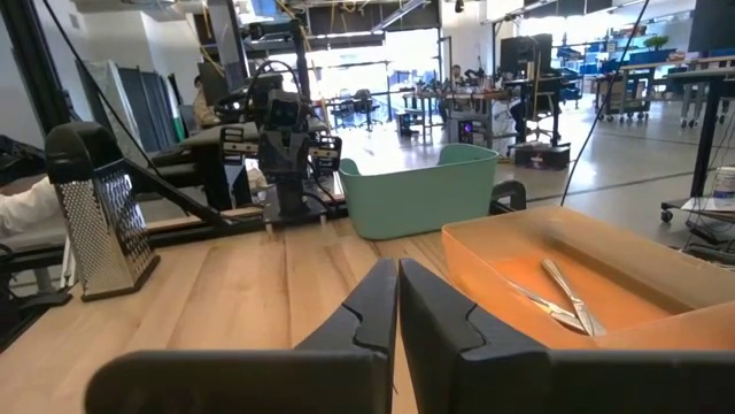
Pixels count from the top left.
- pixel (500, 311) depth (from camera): 38.3 centimeters.
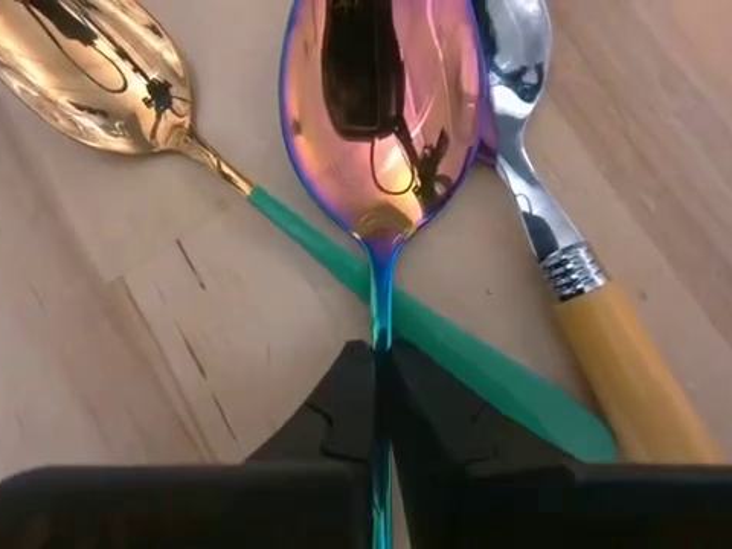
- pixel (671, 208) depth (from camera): 9.8 centimeters.
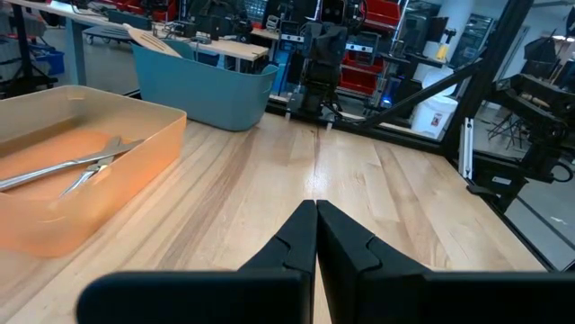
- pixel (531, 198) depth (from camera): 297.4 centimeters.
